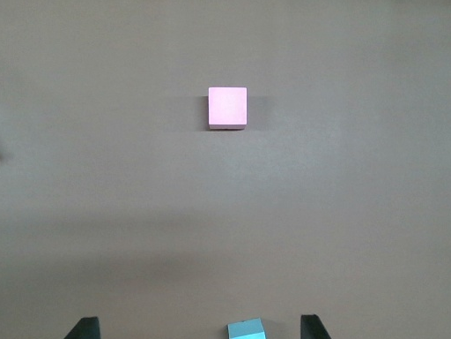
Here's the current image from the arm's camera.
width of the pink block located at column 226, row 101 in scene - 6.0 cm
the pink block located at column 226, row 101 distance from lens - 55.4 cm
